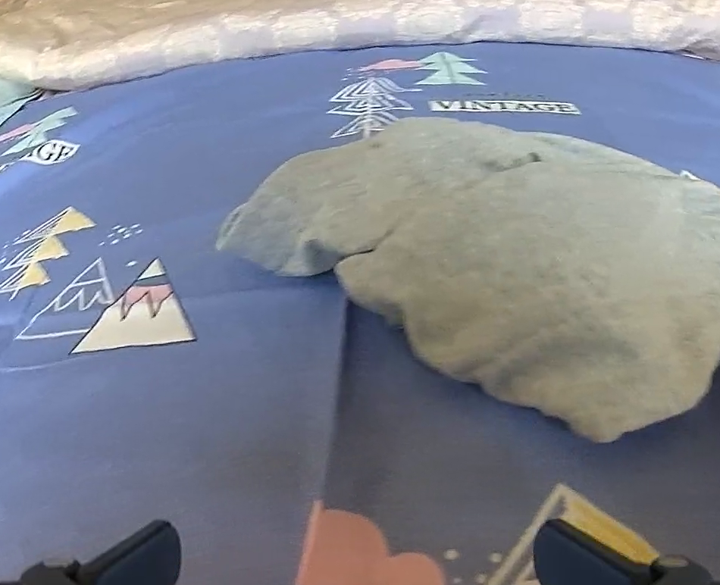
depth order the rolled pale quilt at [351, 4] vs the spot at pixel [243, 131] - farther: rolled pale quilt at [351, 4]
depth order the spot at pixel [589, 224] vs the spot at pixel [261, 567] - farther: spot at pixel [589, 224]
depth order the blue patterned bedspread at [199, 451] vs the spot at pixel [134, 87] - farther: spot at pixel [134, 87]
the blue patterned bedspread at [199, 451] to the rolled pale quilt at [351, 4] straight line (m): 0.767
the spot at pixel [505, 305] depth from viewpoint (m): 0.232
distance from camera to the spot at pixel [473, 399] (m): 0.265
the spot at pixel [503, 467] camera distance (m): 0.232
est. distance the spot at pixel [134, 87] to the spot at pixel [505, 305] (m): 0.766
